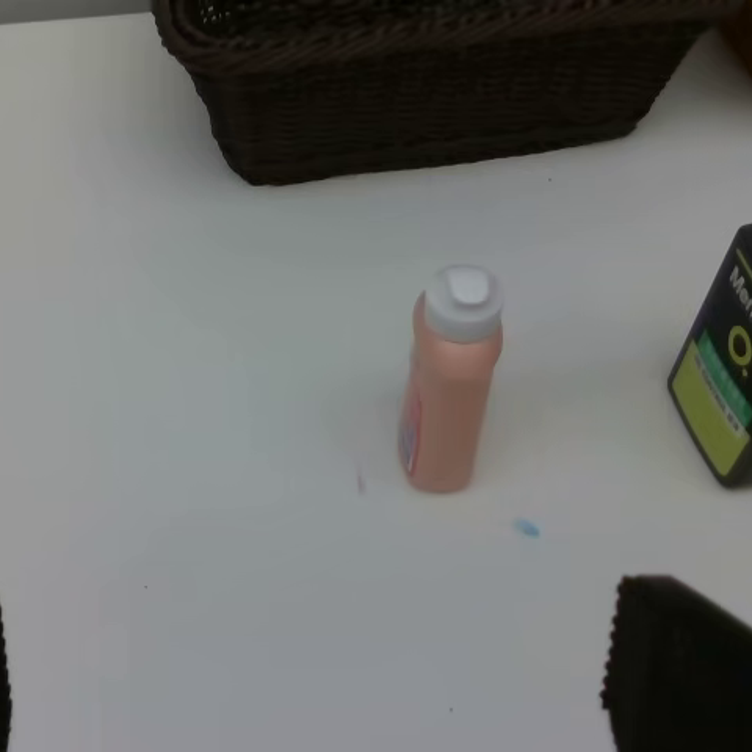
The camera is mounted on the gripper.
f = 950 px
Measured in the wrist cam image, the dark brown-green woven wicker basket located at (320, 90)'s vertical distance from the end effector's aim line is 2 centimetres up.
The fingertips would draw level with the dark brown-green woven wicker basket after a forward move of 42 centimetres.
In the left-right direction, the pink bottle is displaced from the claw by 6 centimetres right.
